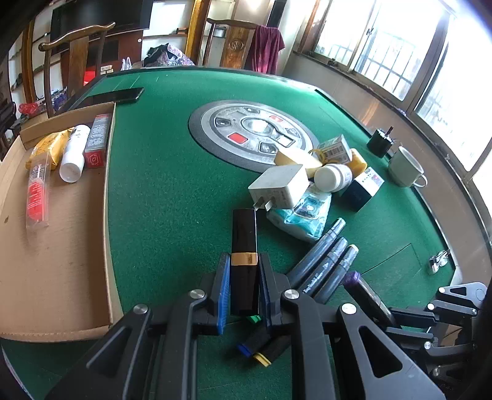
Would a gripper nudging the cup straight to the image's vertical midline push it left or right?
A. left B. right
A.
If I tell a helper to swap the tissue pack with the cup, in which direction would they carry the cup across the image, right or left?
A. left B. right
A.
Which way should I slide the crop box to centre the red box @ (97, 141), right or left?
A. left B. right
A.
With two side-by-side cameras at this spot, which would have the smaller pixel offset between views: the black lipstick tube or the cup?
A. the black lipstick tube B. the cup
B.
